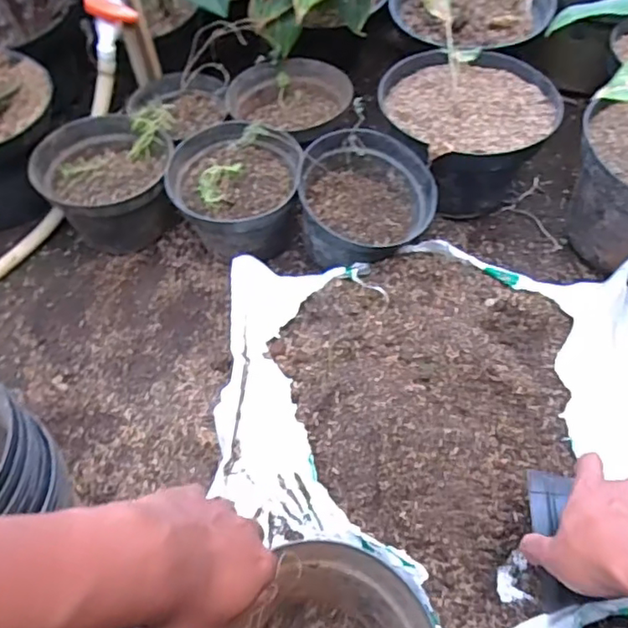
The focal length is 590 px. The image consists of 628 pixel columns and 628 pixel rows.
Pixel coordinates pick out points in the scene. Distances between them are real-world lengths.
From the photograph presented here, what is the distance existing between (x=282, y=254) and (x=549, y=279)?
0.35m

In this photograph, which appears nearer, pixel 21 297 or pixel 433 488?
pixel 433 488

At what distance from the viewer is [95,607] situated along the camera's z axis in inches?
9.51

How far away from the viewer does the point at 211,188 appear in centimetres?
73.9

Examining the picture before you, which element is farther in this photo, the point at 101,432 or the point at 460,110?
the point at 460,110

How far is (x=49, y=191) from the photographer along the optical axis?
75.8 cm

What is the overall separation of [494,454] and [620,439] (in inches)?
4.82

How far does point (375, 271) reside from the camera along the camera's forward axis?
72.9cm

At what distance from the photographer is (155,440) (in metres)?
0.65

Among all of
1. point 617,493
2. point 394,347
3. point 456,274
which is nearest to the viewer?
point 617,493

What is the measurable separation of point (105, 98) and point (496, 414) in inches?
25.60

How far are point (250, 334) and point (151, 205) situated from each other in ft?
0.76

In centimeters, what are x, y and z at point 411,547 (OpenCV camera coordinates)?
(9.0, 21.4, 54.5)

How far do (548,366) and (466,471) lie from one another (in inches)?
6.34

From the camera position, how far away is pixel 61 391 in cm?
68.2

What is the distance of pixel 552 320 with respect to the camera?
0.68 m

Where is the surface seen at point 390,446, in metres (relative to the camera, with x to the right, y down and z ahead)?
(0.072, 0.125, 0.556)

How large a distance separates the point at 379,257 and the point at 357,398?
0.23m

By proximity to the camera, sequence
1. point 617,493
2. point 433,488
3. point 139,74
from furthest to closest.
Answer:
point 139,74 > point 433,488 > point 617,493

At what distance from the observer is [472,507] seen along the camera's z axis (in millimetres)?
591

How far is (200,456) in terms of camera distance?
64.1 centimetres

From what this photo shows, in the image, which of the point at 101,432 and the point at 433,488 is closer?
the point at 433,488

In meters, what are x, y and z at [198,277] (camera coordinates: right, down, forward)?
(-0.156, -0.049, 0.796)
